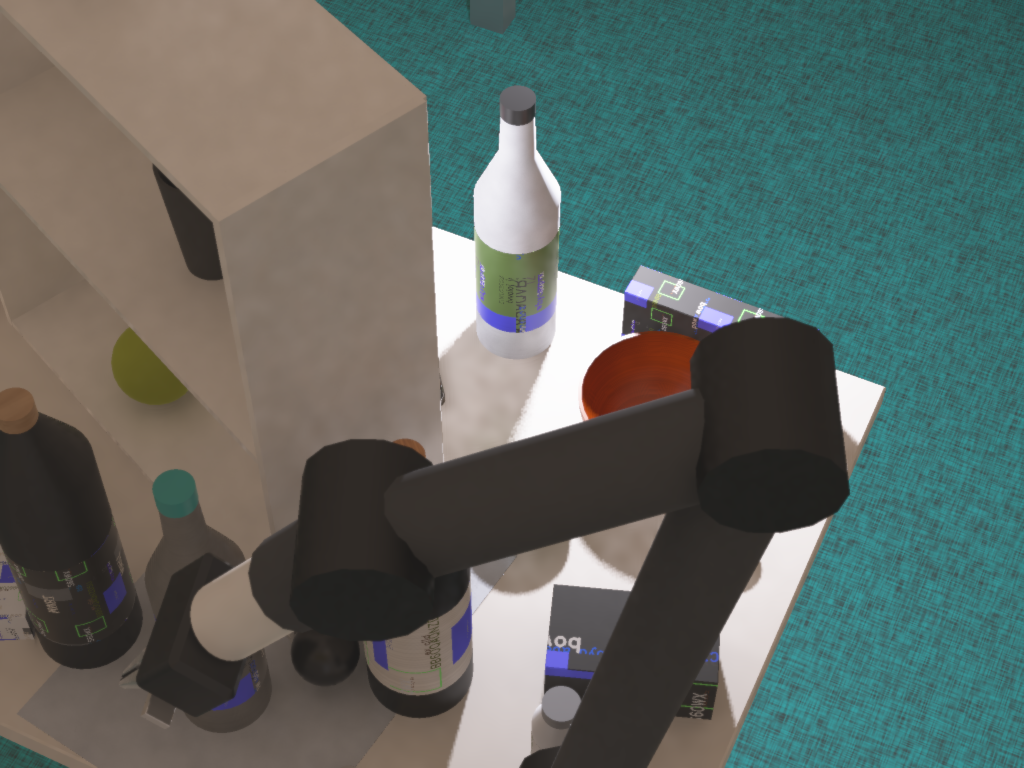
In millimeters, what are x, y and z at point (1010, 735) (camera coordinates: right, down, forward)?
(658, 464, 2437)

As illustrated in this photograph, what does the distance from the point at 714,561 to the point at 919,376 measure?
1892mm

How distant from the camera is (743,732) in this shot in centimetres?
243.9

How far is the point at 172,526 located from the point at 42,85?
475 mm

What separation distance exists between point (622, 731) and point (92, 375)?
76.8 cm

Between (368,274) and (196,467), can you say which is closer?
(368,274)

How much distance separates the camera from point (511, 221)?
1.589m

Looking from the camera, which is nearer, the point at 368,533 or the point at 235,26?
the point at 368,533

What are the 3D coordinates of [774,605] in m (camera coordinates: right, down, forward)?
(0.224, 0.189, 1.578)

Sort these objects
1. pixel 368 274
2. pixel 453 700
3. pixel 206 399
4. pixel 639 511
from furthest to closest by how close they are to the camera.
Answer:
pixel 453 700, pixel 206 399, pixel 368 274, pixel 639 511

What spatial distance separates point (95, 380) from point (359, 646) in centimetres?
39.2

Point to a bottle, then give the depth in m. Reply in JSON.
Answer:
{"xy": [516, 238], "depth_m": 1.603}

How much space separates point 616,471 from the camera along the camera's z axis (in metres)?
0.921

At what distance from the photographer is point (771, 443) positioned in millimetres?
877

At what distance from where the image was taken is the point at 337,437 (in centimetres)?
137.7

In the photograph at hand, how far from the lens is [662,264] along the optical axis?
9.623 ft

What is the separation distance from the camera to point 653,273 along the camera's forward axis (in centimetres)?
168.3

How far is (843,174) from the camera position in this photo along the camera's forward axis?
10.018ft
